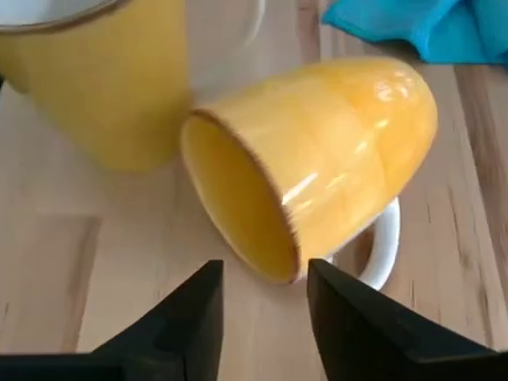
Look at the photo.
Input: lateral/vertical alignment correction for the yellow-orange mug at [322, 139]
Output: Right 21 mm, up 31 mm.
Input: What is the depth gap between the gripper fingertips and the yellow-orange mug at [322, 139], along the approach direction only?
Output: Around 43 mm.
